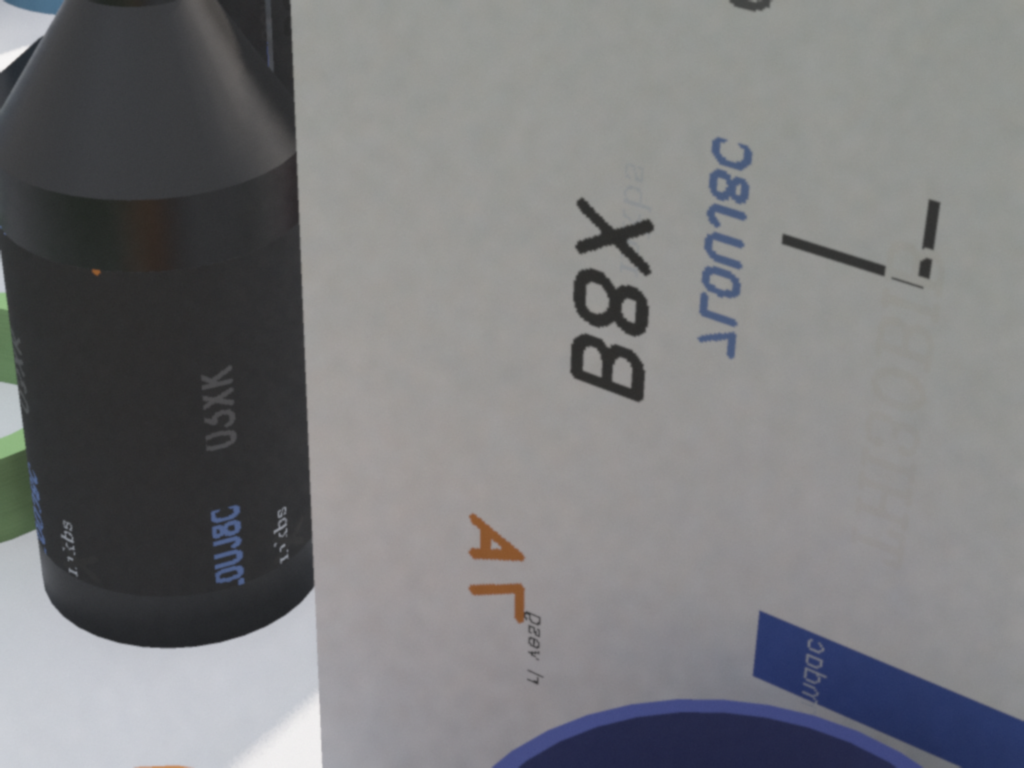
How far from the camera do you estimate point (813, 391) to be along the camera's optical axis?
0.989 feet

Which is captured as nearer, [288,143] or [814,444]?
[814,444]

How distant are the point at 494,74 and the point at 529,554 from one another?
88mm

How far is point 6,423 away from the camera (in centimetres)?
54.7

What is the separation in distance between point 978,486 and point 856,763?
0.150 feet

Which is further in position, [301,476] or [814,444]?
[301,476]

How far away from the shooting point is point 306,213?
349 mm

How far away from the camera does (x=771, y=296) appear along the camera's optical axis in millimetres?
299

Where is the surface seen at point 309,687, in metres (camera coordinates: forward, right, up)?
(0.456, -0.046, -0.068)

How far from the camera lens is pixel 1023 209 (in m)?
0.27

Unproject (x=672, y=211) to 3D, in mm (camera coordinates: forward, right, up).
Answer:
(303, 24, 26)

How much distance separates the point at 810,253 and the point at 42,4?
0.57m

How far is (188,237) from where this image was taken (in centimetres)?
41.4

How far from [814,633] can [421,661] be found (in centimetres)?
9.0

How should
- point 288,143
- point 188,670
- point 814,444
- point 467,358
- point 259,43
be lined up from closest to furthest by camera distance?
point 814,444, point 467,358, point 288,143, point 188,670, point 259,43

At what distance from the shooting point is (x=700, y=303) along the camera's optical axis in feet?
1.01

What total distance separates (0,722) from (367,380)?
0.14 m

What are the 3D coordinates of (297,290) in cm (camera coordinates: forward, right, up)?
(44.3, -4.7, 2.0)

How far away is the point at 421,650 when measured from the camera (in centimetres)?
38.1

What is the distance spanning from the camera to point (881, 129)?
0.905 ft

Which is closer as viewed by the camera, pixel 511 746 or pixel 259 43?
pixel 511 746

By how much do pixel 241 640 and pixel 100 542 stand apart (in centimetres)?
4.1

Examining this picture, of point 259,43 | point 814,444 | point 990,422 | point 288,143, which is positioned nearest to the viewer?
point 990,422
